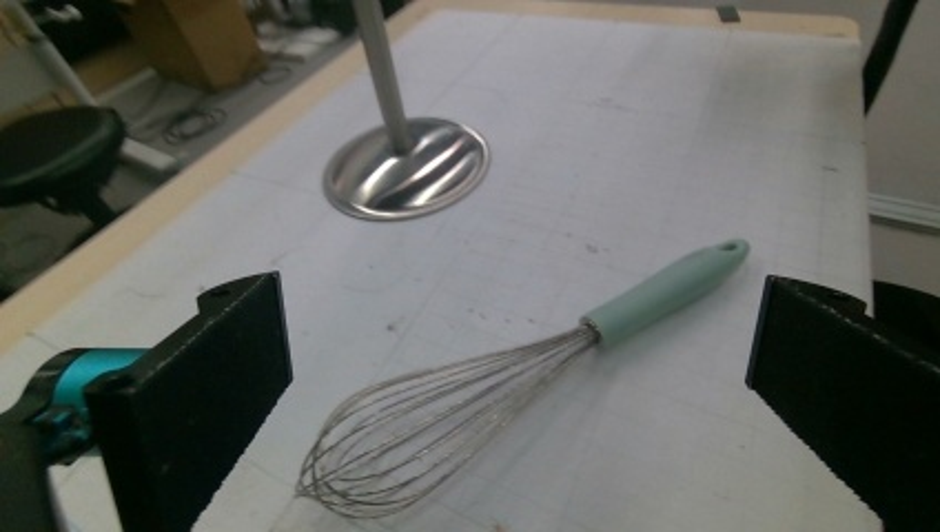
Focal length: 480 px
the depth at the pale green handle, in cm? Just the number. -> 28.0
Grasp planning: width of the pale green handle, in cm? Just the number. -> 2.4
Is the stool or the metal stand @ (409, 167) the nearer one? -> metal stand
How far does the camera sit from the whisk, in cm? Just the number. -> 25.9
